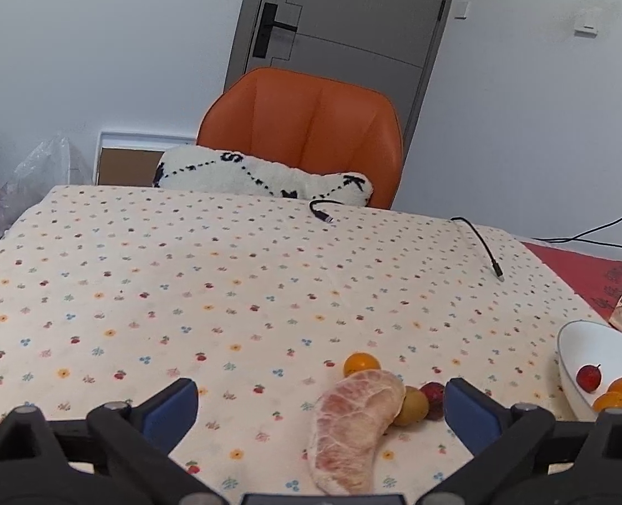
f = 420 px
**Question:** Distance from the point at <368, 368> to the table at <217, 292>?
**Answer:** 142 millimetres

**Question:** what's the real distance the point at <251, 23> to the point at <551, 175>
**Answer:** 1228 millimetres

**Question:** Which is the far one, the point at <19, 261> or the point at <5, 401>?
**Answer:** the point at <19, 261>

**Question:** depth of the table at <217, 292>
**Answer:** 332 millimetres

